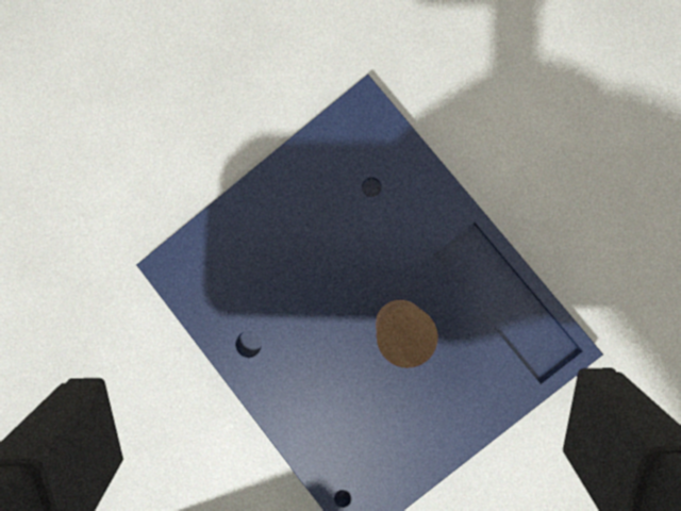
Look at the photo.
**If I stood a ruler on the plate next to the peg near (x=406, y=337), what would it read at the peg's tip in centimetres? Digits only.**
3.3

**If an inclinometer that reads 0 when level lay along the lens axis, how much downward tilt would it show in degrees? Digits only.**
86

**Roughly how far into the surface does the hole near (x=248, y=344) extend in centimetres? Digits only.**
0.5

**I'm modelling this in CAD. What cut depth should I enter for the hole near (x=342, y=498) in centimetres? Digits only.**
0.7

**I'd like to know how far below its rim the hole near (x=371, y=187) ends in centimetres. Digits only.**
0.5

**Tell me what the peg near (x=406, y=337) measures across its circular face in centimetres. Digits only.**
1.9

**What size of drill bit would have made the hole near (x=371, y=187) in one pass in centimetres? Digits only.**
0.8

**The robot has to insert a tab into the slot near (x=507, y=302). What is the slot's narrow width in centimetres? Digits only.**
2.0

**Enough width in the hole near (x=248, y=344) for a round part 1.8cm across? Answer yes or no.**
No.

